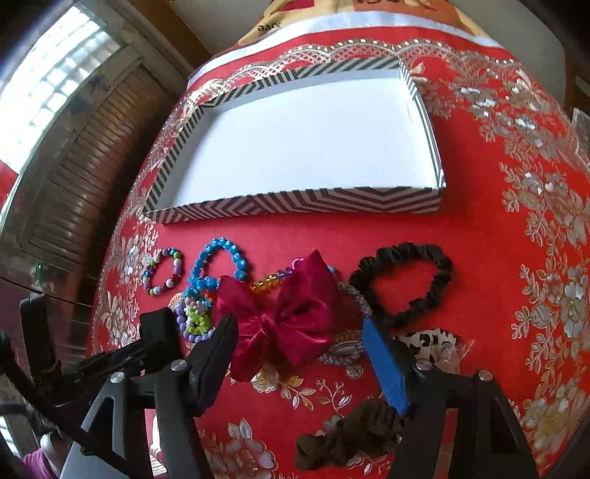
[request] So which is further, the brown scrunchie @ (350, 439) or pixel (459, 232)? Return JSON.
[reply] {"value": "pixel (459, 232)"}
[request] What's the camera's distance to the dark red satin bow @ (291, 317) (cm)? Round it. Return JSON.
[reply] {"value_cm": 13}
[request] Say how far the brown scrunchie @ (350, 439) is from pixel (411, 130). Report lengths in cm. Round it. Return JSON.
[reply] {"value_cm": 27}
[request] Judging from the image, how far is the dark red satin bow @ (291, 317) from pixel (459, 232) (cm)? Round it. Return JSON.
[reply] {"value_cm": 14}
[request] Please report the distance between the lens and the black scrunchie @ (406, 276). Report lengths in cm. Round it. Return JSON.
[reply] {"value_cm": 15}
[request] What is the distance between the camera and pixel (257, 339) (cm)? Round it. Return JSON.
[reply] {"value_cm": 13}
